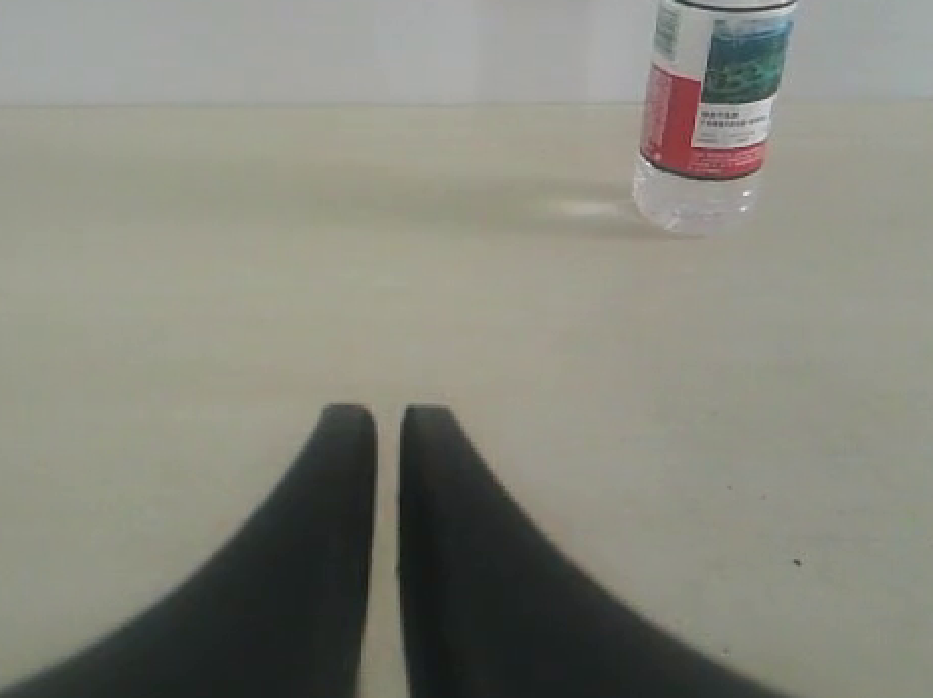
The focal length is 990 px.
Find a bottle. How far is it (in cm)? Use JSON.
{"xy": [726, 1], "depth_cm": 46.6}
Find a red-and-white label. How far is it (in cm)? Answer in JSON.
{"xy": [717, 59], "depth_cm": 47.7}
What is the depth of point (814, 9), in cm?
63.6
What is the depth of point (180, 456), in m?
0.391
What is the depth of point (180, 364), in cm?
44.3
